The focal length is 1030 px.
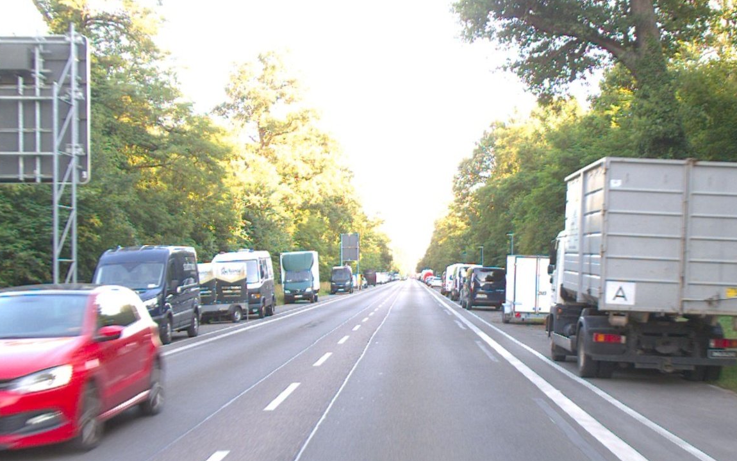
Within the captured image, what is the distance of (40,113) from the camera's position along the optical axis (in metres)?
21.7

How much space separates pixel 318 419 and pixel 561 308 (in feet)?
28.9

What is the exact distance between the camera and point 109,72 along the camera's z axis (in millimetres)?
53675

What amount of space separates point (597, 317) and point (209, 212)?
172ft

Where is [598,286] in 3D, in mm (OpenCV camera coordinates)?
(3359, 777, 14901)

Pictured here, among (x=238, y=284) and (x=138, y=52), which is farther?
(x=138, y=52)

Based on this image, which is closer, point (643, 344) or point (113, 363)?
point (113, 363)

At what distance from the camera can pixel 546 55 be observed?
4108 cm

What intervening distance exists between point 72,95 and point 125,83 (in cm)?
2476

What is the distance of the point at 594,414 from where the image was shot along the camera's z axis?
11.9m

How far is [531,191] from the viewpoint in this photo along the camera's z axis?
68.0 metres

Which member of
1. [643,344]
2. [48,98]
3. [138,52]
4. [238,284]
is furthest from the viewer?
[138,52]

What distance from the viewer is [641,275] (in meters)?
14.3

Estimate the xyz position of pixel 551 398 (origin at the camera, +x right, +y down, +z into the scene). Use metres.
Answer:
(2.38, 2.08, 13.29)

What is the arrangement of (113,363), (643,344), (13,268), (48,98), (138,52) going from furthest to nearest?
(138,52) → (13,268) → (48,98) → (643,344) → (113,363)

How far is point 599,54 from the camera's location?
41.3 m

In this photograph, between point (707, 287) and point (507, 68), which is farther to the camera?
point (507, 68)

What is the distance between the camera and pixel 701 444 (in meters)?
9.70

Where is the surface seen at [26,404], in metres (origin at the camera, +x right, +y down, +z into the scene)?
(-3.09, 1.50, 9.53)

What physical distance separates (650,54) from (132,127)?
946 inches

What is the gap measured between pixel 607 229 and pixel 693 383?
3143 mm

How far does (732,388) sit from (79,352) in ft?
31.6

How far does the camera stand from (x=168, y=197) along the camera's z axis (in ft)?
212
